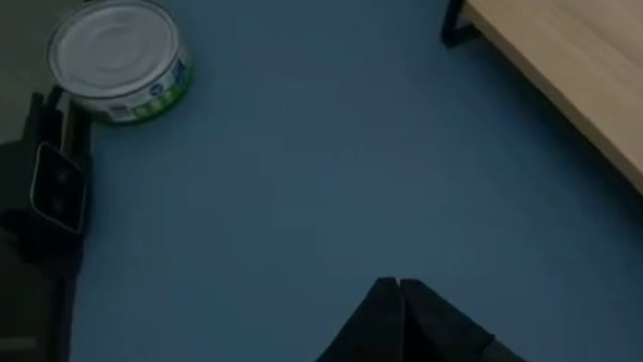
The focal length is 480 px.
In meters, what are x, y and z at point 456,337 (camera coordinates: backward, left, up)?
(-0.071, -0.021, -0.024)

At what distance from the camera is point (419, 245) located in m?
0.280

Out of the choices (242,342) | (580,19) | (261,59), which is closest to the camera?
(242,342)

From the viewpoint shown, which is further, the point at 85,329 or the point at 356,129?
the point at 356,129

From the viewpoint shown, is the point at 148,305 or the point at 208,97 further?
the point at 208,97

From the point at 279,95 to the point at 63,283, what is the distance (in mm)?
174

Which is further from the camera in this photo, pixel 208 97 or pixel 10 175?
pixel 208 97

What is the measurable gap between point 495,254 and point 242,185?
16.0 centimetres

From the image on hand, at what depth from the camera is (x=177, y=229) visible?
291 millimetres

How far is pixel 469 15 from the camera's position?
310mm

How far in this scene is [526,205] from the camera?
0.289m

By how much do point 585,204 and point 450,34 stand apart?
0.485 feet

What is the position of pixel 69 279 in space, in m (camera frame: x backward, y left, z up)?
(-0.281, 0.144, -0.057)

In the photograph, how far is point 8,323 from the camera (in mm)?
270

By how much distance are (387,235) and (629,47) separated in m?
0.188

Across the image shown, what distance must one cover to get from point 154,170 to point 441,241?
18.4 cm

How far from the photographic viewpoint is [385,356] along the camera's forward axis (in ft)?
0.216

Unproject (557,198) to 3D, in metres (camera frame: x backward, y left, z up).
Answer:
(-0.290, -0.149, -0.011)

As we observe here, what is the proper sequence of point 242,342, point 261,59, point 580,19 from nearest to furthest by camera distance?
point 242,342
point 580,19
point 261,59

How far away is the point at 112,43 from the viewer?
320mm

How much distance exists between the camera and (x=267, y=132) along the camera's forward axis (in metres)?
0.320

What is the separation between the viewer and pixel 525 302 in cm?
26.1

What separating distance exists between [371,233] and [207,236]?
0.097 meters
